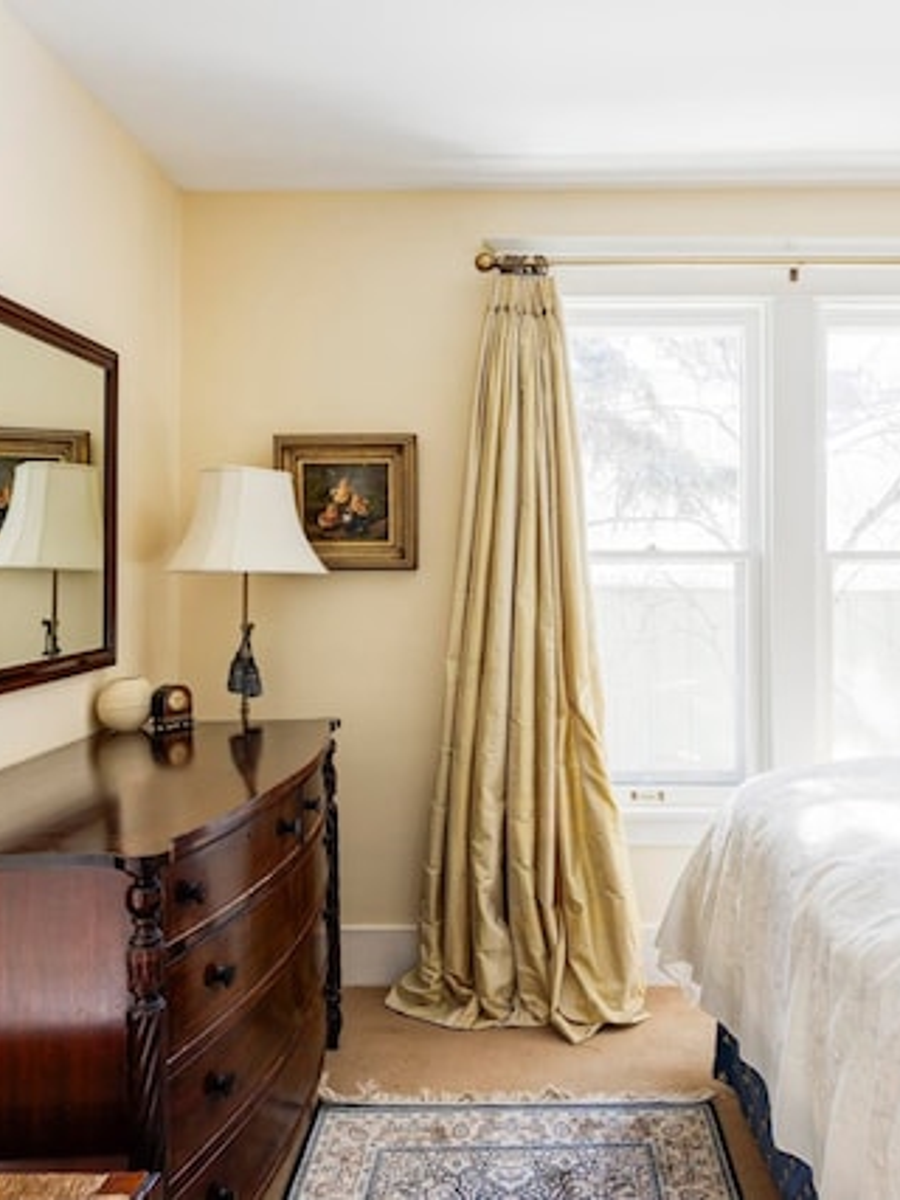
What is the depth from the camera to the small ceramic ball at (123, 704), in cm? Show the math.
Edge pixels: (93, 704), (151, 704)
Real size across the line of sight: about 15.5 cm
Apparent size = 151 - 93 = 58 px
Focal length: about 940 px
Distance from the camera = focal length * real size / apparent size = 940 * 15.5 / 58 = 251.2 cm
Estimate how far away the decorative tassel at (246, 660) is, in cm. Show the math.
Edge pixels: (245, 622), (245, 699)
Real size across the line of sight: about 21.6 cm
Apparent size = 699 - 622 = 77 px
Distance from the camera = focal length * real size / apparent size = 940 * 21.6 / 77 = 263.7 cm
